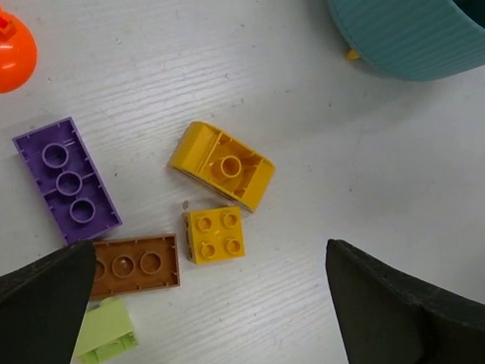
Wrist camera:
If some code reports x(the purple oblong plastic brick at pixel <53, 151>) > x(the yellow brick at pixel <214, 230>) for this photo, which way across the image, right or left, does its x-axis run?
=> Left.
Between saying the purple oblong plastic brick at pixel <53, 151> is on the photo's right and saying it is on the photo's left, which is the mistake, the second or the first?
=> The first.
